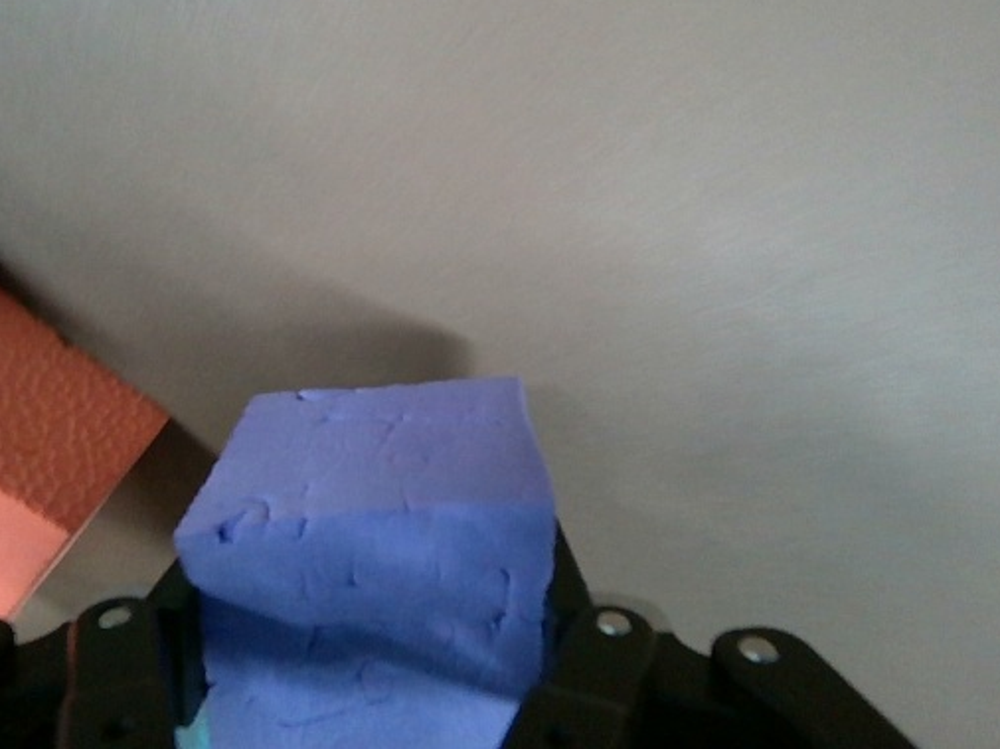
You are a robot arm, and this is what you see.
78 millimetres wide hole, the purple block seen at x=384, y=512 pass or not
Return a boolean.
True
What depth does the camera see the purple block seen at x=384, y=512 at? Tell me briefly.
Estimated at 119 millimetres.
